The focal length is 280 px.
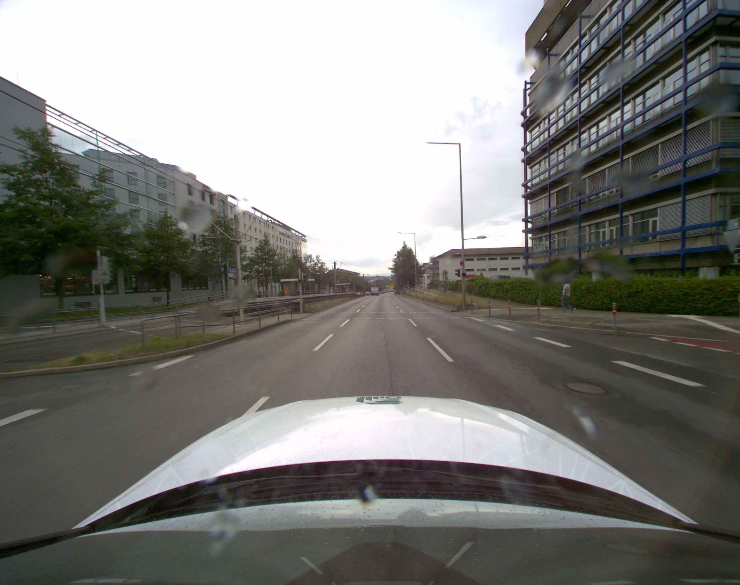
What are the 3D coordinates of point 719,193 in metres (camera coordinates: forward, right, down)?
(14.52, 18.08, -5.04)

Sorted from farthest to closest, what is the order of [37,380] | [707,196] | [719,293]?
[707,196] > [719,293] > [37,380]

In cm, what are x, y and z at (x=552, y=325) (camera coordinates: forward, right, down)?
(1095, 699, 137)

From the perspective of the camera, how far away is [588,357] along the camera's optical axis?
606 cm

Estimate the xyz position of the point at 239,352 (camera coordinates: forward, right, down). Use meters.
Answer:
(7.19, -3.52, 1.57)

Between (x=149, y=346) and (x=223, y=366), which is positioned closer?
(x=223, y=366)

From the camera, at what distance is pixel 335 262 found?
55582 mm

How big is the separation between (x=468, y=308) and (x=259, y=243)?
5619 centimetres

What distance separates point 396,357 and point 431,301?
919 inches

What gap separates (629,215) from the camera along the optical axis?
19437 mm

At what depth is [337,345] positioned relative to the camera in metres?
7.76

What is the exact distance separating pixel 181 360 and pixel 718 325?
1671 cm

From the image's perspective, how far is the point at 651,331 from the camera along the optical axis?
9.17 meters

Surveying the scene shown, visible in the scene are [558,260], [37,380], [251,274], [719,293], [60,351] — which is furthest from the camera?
[251,274]

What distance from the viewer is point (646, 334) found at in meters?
8.89

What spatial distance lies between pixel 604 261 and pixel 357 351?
2329cm

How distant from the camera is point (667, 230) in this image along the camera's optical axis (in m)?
16.0

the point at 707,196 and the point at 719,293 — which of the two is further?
the point at 707,196

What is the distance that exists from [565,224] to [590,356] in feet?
78.9

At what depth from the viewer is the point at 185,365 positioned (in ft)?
19.8

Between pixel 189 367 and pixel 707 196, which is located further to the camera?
pixel 707 196

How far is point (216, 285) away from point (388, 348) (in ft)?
199

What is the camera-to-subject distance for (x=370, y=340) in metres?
8.48
